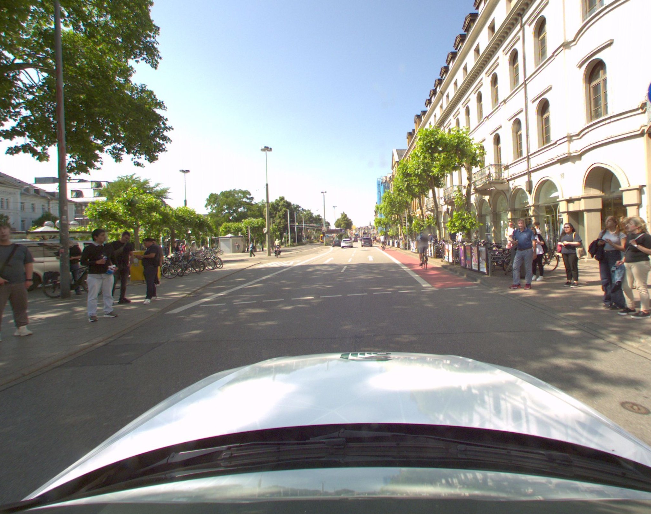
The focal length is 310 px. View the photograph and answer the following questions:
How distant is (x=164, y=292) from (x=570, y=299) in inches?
431

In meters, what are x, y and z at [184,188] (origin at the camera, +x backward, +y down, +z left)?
(-45.53, -9.60, 19.36)

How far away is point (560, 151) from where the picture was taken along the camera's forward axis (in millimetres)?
12180

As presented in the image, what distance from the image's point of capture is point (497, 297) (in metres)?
6.96

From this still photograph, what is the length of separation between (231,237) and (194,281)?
1601 inches

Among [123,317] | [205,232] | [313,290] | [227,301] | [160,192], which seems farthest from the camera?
[160,192]

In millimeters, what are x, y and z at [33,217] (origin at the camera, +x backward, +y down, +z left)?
(-77035, -8953, 64106)

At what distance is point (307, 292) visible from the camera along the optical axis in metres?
8.74

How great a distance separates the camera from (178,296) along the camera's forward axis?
9.19 m

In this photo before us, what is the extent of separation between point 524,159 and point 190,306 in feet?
55.2

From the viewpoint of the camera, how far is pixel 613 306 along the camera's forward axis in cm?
529

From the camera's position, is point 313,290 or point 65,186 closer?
point 313,290

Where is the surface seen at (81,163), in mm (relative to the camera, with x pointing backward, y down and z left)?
(-14651, -4058, 10503)

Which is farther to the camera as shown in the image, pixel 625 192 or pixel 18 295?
pixel 625 192

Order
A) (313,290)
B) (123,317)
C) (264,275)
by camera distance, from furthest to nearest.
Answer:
(264,275) → (313,290) → (123,317)

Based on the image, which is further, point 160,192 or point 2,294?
point 160,192

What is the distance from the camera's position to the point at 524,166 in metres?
15.3

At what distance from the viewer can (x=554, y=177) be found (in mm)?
12811

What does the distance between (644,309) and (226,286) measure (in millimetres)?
10798

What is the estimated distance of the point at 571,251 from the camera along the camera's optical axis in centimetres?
731

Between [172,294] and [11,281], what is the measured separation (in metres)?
3.89

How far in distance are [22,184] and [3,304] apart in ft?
325

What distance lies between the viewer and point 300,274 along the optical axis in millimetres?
13500
